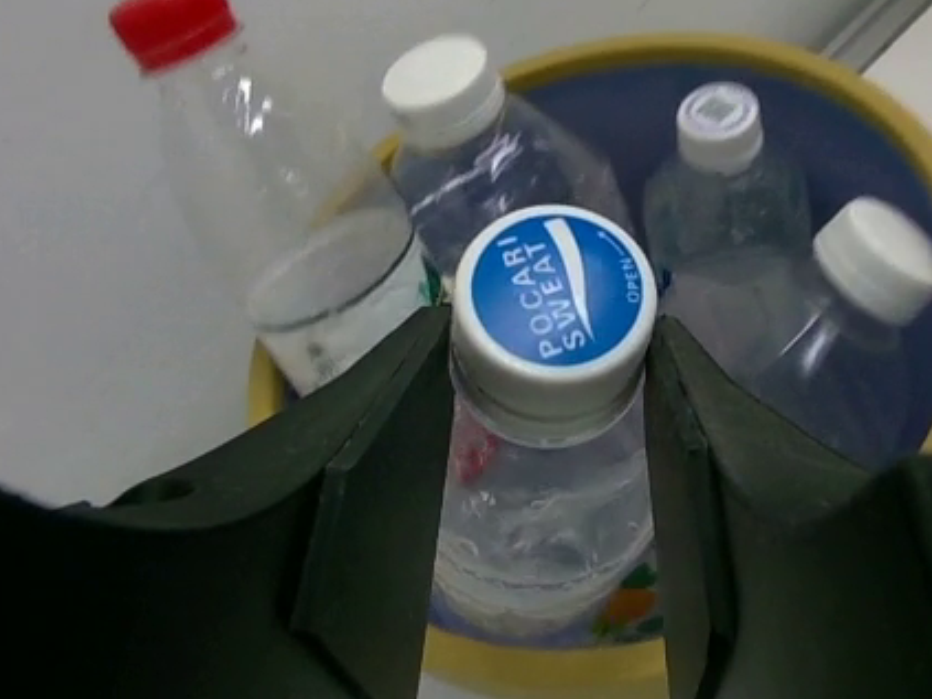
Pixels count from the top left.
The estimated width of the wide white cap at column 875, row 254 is 37mm.
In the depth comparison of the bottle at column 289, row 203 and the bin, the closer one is the bottle.
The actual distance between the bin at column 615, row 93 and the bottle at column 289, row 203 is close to 155mm.
